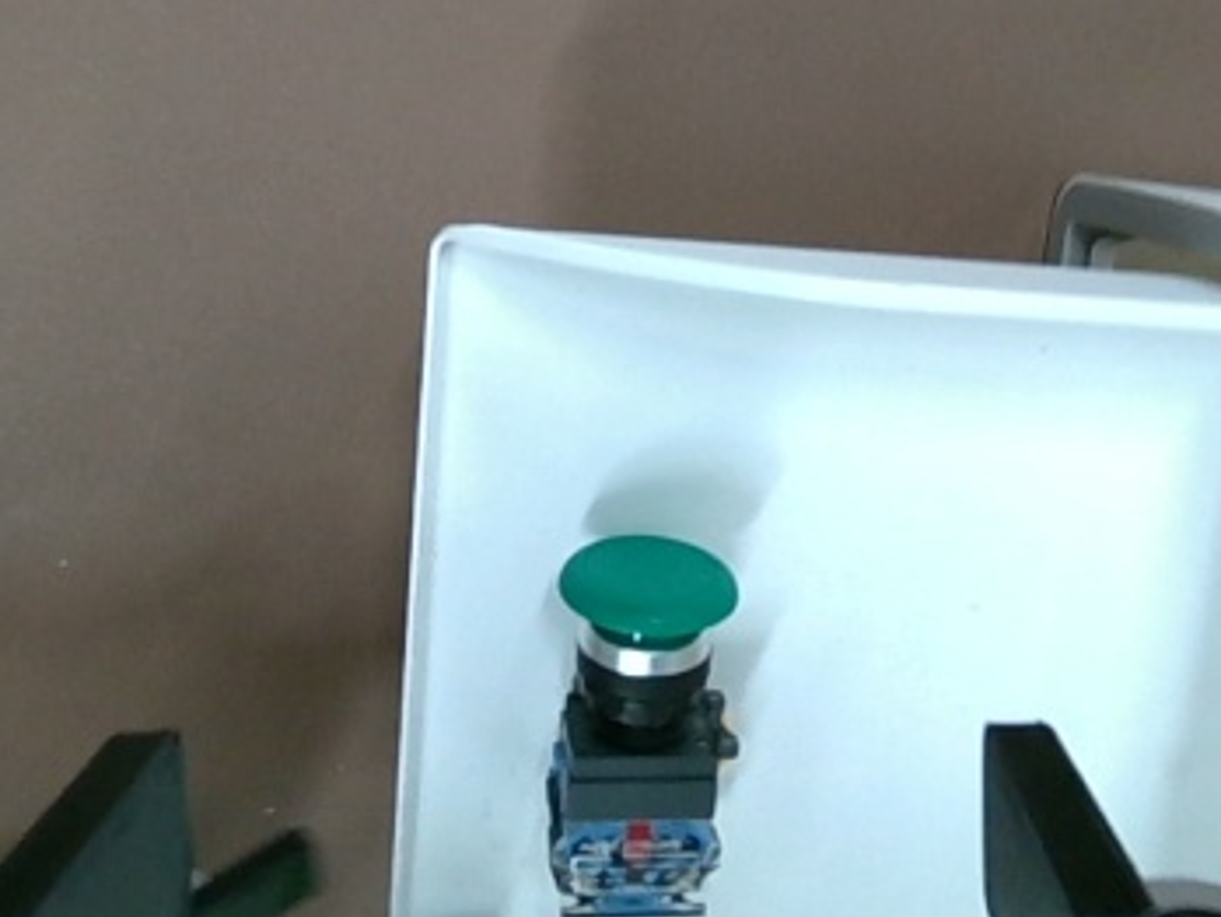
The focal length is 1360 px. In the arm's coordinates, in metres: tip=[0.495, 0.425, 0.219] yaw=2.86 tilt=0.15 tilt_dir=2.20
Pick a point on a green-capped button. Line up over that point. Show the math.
Green-capped button: at (645, 593)
Where the gripper would land: (542, 401)
Error right in the picture ≈ 0.020 m
Error up in the picture ≈ -0.037 m
Picture right, in the arm's axes = (cos(yaw), sin(yaw)) = (cos(2.86), sin(2.86)) = (-0.961, 0.278)
Picture up, in the arm's axes = (-sin(yaw), cos(yaw)) = (-0.278, -0.961)
Move = error right × picture right + error up × picture up = 0.020 × (-0.961, 0.278) + (-0.037) × (-0.278, -0.961) = (-0.009, 0.041) m
New position = tip + move = (0.495, 0.425) + (-0.009, 0.041) = (0.486, 0.466) m
Distance to move = √((-0.009)² + 0.041²) = 0.042 m
Already lined up (within 0.02 m)? 0.042 ≥ 0.02, so no
